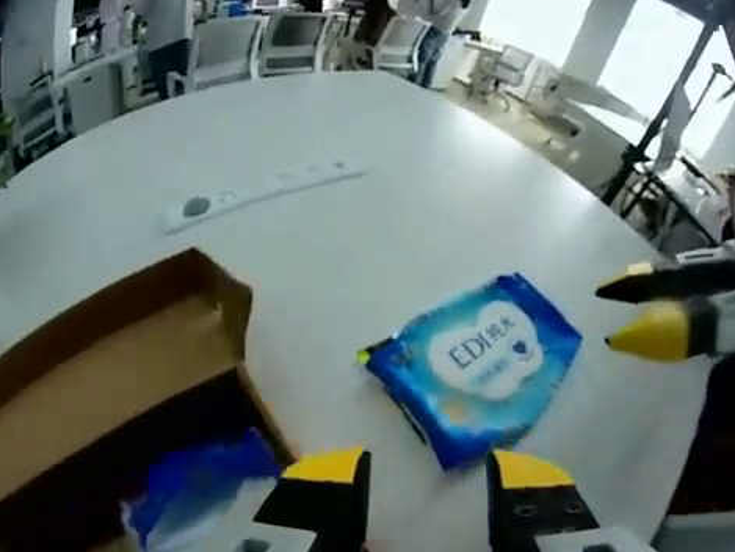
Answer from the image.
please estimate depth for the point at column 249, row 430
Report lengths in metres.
0.175 metres
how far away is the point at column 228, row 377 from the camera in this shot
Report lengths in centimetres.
15.8 centimetres
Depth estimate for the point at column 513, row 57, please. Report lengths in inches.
132.8 inches
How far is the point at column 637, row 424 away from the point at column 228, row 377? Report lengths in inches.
14.7 inches
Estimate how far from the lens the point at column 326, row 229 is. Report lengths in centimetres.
37.4 centimetres
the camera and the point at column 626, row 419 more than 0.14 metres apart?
yes
